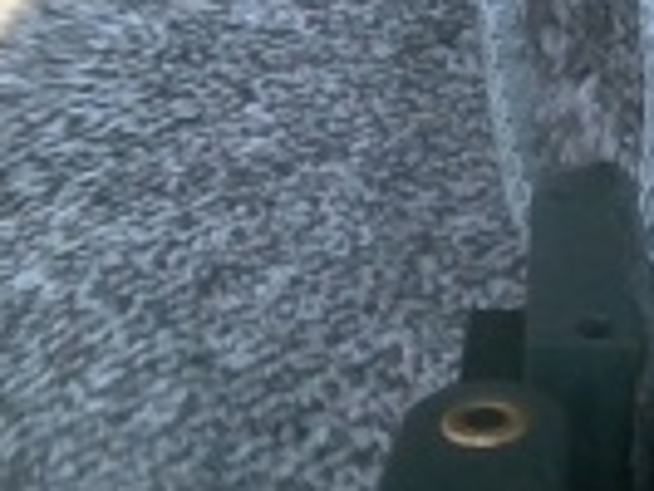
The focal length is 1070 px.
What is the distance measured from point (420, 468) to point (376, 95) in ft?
0.347

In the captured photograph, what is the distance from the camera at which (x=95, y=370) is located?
0.136m

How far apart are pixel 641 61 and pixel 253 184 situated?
58 millimetres

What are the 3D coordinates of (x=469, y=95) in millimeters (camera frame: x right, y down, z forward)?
(22, -23, 164)

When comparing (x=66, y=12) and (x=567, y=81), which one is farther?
(x=66, y=12)

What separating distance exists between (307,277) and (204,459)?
2.8 cm

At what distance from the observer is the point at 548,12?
0.131m

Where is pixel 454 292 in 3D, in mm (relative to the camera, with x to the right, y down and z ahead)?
(17, 6, 137)

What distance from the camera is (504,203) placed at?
5.77 inches

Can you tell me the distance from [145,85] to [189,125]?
11 mm

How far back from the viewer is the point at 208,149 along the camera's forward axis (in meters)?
0.164

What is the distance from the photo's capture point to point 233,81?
17.2cm

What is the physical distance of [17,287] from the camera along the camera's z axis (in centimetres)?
14.7

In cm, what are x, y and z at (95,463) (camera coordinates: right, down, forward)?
(-2.4, 2.4, 12.5)

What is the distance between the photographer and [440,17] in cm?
17.5

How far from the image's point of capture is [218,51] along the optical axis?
17.5 centimetres

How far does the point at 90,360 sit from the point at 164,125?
0.045 m

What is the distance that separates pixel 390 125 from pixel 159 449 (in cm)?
6.1

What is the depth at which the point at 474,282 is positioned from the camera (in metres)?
0.138
